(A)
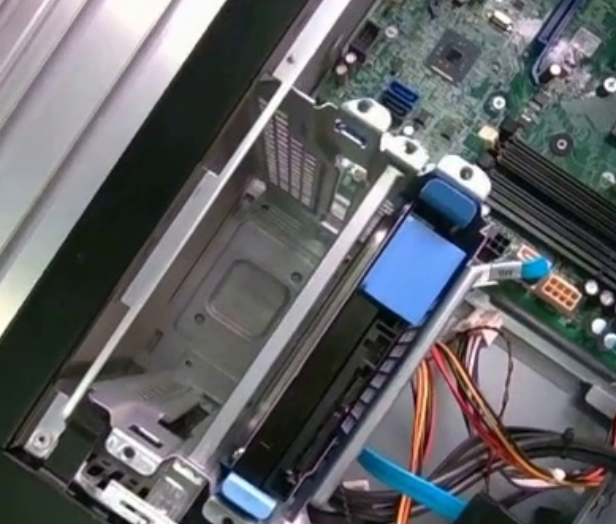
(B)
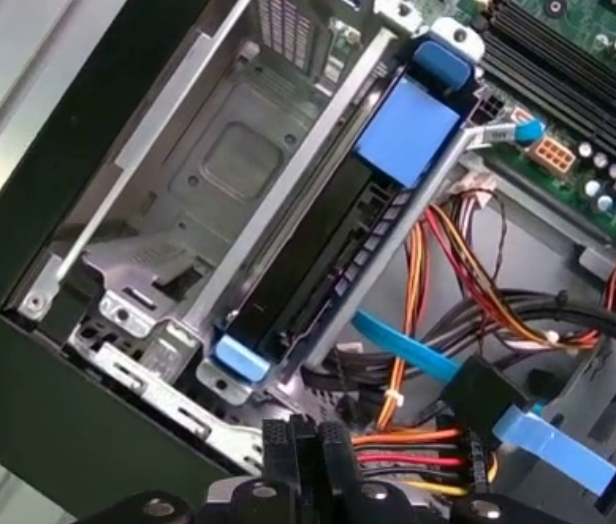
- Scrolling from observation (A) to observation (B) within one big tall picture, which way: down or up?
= down
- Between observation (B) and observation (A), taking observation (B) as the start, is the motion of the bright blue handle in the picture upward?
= no
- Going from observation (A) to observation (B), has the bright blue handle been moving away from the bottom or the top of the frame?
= the bottom
